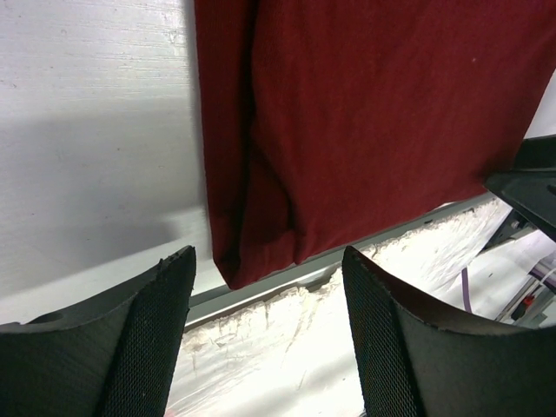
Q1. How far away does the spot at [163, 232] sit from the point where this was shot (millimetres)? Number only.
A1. 147

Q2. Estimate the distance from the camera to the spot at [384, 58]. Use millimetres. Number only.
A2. 142

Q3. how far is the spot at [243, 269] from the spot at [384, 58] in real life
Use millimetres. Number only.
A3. 113

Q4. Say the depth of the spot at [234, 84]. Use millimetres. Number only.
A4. 118

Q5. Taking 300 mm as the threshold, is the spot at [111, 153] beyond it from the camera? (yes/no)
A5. no

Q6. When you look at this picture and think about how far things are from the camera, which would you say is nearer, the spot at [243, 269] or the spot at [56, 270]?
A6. spot at [56, 270]

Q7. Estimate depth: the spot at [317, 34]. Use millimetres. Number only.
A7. 115

